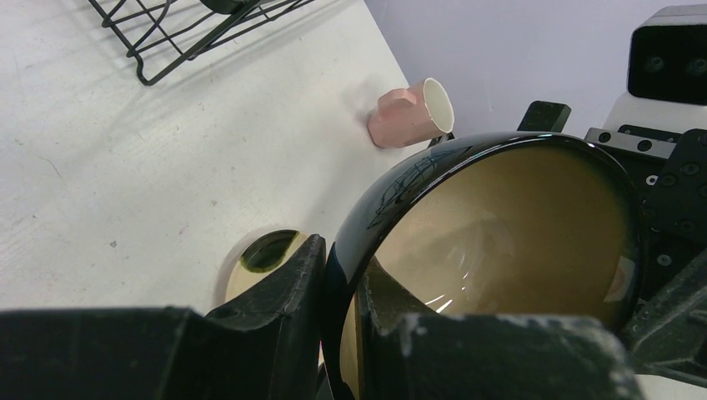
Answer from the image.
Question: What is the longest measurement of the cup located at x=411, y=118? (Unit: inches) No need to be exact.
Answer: Roughly 5 inches at its longest.

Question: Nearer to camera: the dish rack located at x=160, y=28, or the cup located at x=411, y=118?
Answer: The dish rack, it seems.

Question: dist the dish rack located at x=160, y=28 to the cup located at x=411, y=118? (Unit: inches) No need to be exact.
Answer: Somewhere around 12 inches.

